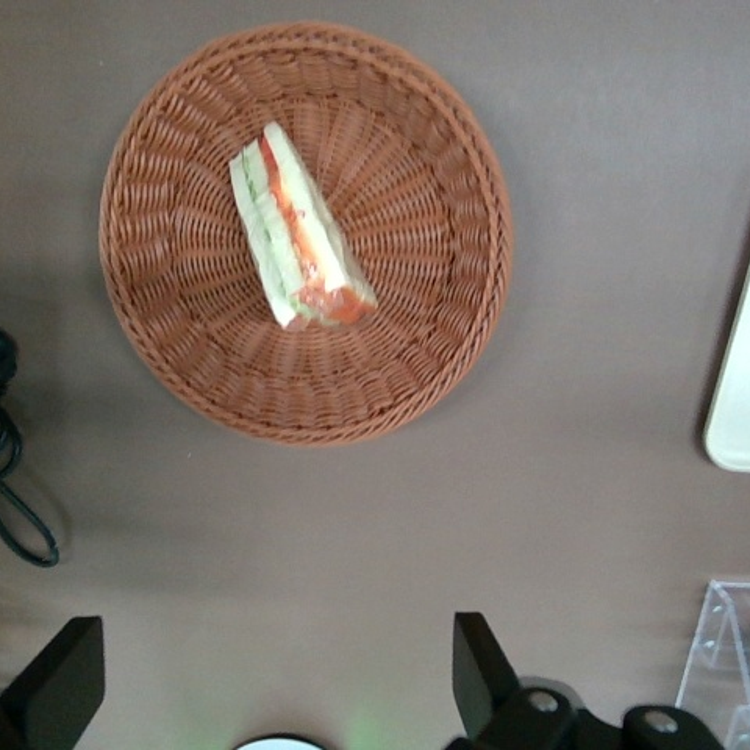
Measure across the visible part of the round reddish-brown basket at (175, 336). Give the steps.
True size ≈ 29.0 cm
Opposite edges: (99, 234), (511, 234)
Apparent size = 511 − 99 = 412 px
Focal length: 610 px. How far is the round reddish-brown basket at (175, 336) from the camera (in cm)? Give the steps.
Distance from the camera = focal length × true size / apparent size = 610 × 29.0 / 412 = 42.9 cm
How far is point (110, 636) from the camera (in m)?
0.612
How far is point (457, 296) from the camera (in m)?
0.466
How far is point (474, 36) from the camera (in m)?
0.433
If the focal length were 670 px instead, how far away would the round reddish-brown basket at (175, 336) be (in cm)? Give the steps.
Distance from the camera = focal length × true size / apparent size = 670 × 29.0 / 412 = 47.2 cm
